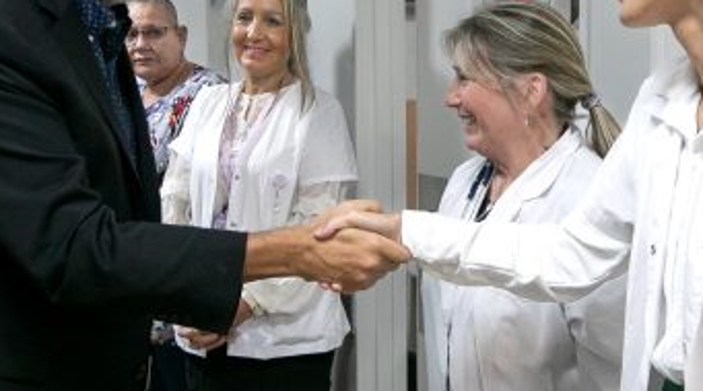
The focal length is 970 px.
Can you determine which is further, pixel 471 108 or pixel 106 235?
pixel 471 108

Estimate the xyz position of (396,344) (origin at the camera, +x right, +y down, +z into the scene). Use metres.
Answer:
(0.13, 0.41, 2.67)

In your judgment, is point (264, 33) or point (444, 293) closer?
point (444, 293)

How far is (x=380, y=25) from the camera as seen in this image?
262cm

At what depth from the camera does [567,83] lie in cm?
175

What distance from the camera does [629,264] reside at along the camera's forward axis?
1.39 m

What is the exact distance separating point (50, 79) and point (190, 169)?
1.44 meters

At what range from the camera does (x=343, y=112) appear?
104 inches

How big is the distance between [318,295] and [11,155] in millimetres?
1277

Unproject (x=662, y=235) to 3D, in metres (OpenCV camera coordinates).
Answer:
(0.39, 0.05, 1.21)

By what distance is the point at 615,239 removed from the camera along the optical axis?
56.7 inches

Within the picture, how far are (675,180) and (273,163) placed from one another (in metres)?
1.41

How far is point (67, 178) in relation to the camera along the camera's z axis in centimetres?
132

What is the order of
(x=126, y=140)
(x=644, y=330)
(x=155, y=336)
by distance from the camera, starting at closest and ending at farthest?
1. (x=644, y=330)
2. (x=126, y=140)
3. (x=155, y=336)

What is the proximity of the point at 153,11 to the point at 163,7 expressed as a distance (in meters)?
0.06

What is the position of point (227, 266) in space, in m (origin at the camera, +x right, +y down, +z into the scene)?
(-0.17, 0.10, 1.39)

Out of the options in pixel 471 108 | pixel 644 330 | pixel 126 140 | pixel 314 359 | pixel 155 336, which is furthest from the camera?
pixel 155 336

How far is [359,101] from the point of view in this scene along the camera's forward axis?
8.59 ft

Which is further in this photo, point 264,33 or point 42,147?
point 264,33

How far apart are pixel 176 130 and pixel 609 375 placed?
185 cm

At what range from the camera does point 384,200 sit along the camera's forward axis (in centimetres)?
265

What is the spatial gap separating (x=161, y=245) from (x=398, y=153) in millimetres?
1373

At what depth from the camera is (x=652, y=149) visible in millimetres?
1280
